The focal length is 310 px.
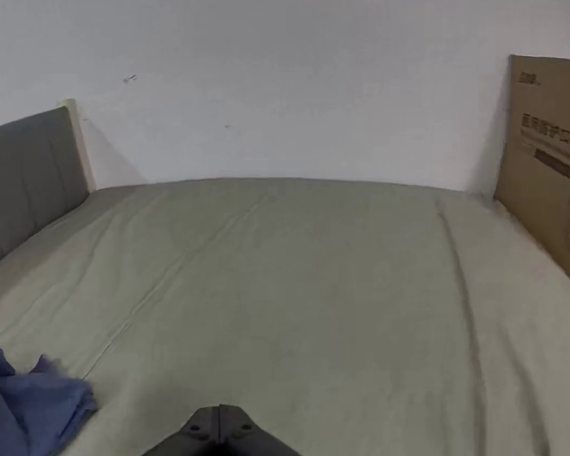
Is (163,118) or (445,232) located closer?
(445,232)

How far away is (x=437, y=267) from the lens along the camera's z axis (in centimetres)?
55.1

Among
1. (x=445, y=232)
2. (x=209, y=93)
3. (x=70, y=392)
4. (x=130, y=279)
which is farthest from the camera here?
(x=209, y=93)

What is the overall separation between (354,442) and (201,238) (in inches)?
19.69

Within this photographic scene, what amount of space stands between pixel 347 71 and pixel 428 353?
81.1 cm

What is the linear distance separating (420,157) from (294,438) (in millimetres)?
940

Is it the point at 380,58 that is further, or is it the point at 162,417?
the point at 380,58

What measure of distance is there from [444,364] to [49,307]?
0.629 meters

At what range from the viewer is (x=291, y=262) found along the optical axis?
21.94 inches

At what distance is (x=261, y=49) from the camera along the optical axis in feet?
2.840

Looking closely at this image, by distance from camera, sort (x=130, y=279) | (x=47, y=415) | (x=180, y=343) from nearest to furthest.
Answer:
(x=47, y=415)
(x=180, y=343)
(x=130, y=279)

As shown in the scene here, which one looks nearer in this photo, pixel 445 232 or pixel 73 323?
pixel 73 323

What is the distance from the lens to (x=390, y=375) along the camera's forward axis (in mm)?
335

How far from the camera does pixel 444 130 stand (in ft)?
3.018

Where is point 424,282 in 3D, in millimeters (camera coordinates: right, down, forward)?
(245, 84, 506)

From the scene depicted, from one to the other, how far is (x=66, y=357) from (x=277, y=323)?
1.008ft

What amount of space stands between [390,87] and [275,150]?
422 mm

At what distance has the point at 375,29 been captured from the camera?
81.1cm

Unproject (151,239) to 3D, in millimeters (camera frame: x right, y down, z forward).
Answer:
(-294, 20, 642)

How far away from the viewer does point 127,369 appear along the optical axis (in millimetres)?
324

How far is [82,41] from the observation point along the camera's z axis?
83.6 cm

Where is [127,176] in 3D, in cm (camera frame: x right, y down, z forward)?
(-58.0, -21.4, 106.6)

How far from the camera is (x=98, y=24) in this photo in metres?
0.812
